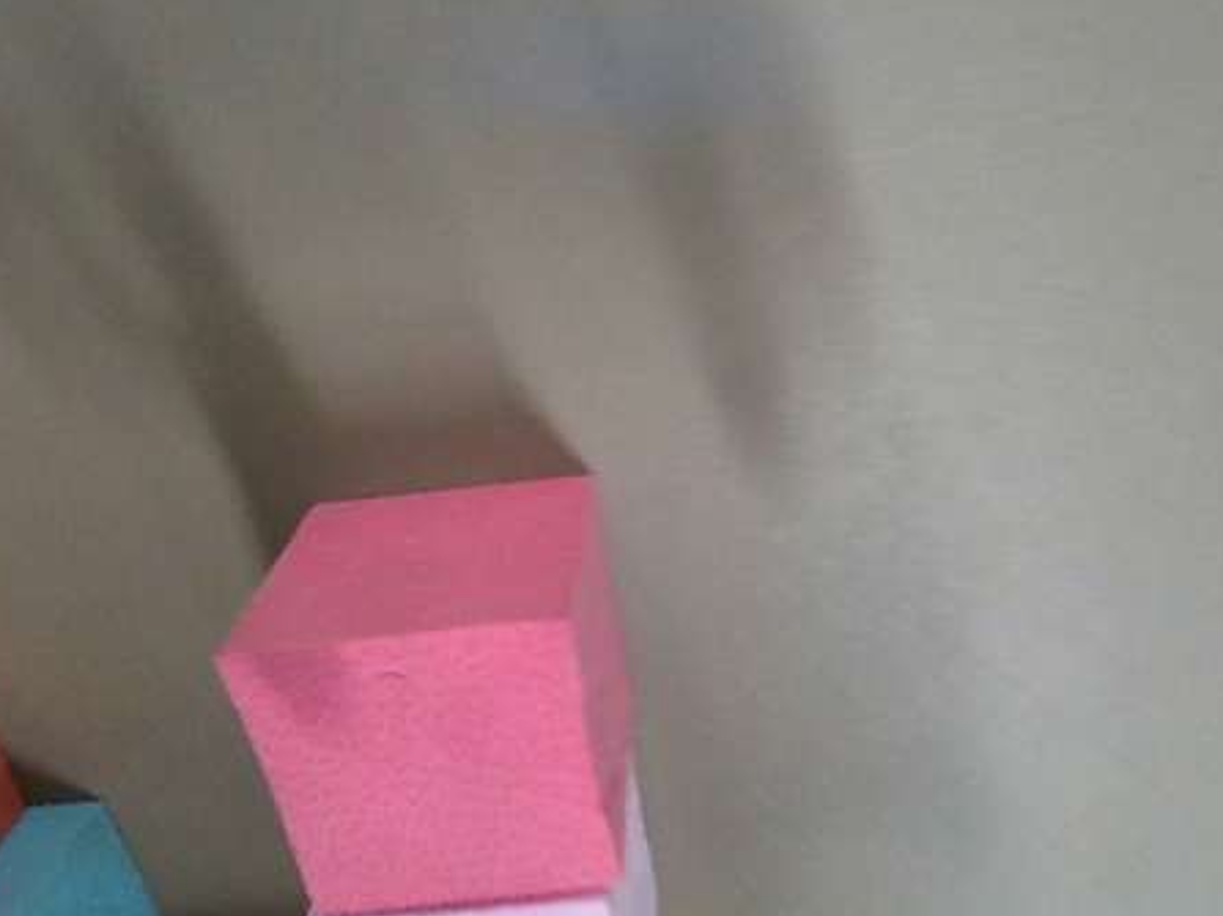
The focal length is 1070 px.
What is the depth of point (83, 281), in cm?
19.9
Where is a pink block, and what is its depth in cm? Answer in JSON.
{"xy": [423, 670], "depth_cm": 17.5}
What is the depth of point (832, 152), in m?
0.20
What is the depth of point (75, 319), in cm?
20.2
